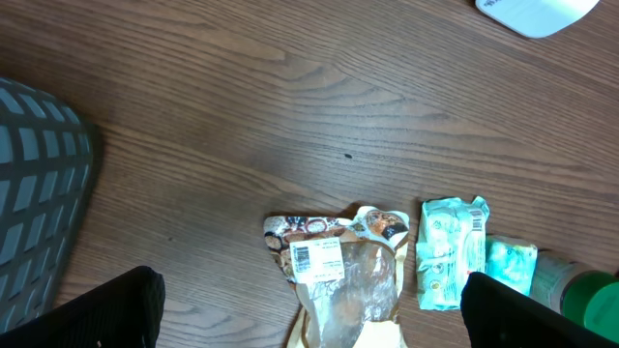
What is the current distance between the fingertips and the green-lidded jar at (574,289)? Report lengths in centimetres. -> 34.0 centimeters
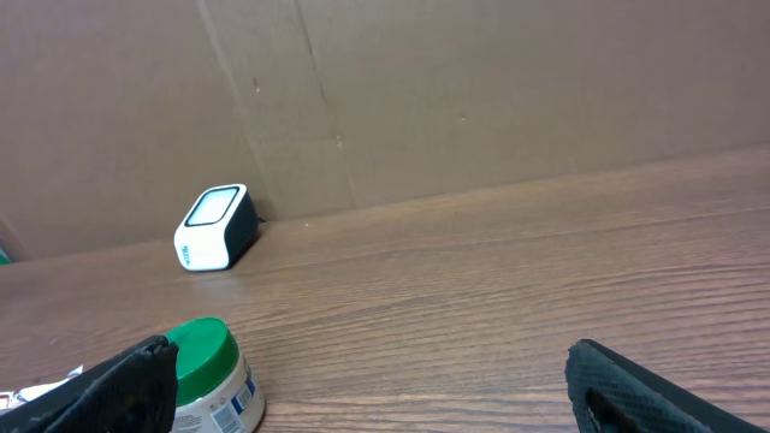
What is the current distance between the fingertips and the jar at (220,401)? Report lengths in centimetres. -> 23.6 centimeters
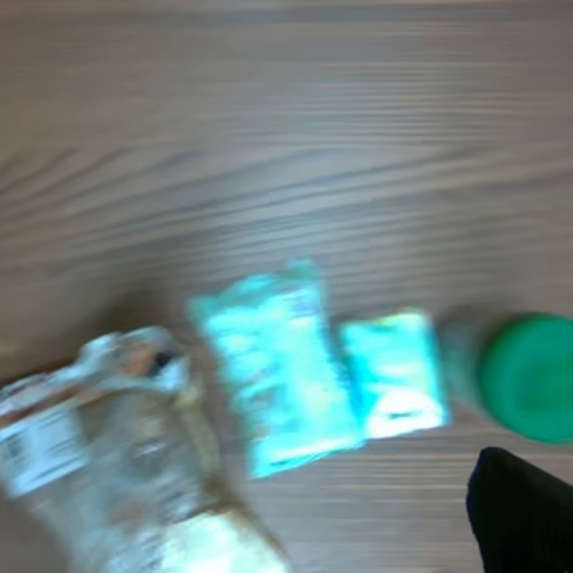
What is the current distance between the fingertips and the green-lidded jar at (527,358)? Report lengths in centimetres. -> 22.6 centimeters
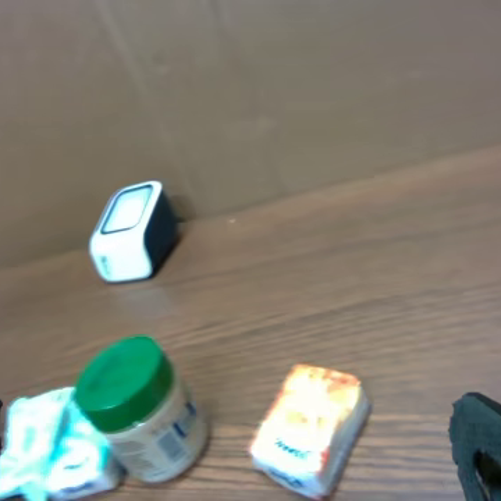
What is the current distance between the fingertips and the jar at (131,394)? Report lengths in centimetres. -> 20.3 centimeters
